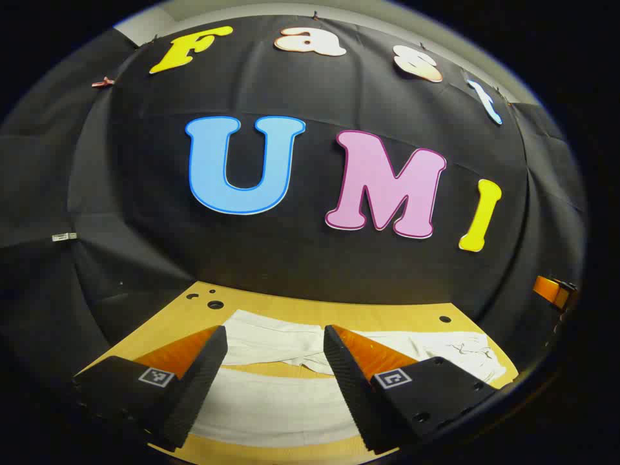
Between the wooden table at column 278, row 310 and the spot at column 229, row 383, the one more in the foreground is the spot at column 229, row 383.
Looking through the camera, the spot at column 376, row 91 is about 17.3 inches away.
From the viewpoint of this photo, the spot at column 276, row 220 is 22.5 inches away.
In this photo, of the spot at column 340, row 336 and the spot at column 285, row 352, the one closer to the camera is the spot at column 340, row 336.
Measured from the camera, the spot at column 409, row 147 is 19.4 inches away.
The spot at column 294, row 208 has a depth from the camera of 22.0 inches.
